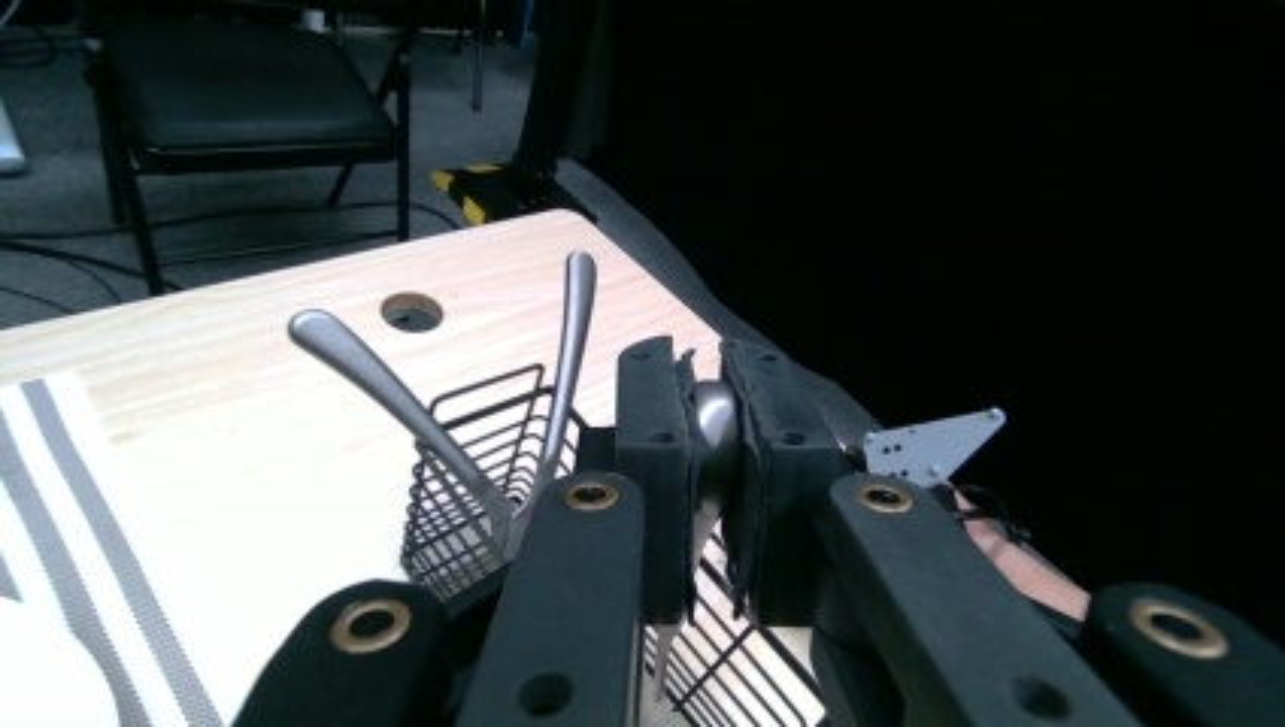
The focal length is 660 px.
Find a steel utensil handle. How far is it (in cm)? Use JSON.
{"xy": [322, 337], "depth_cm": 26.0}
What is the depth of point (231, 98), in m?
1.029
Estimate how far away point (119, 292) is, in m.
1.251
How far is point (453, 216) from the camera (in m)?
1.745
